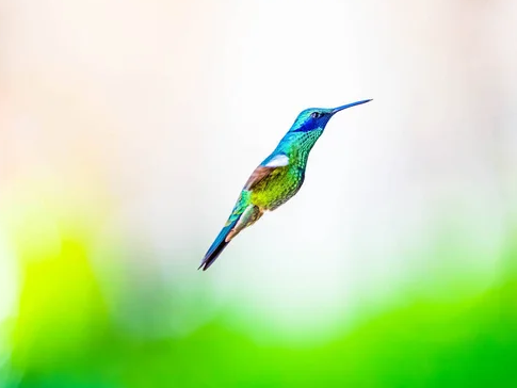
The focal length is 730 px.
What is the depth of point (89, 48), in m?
0.351
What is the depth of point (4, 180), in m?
0.345
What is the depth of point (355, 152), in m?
0.351
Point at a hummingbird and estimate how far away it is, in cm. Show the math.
Location: (275, 176)
Opposite edges: (200, 268), (367, 99)
Apparent span = sqrt((367 - 200)**2 + (268 - 99)**2) = 238 px
Actual span ~ 11.3 cm
Depth = focal length * actual span / apparent span = 730 * 11.3 / 238 = 34.7 cm
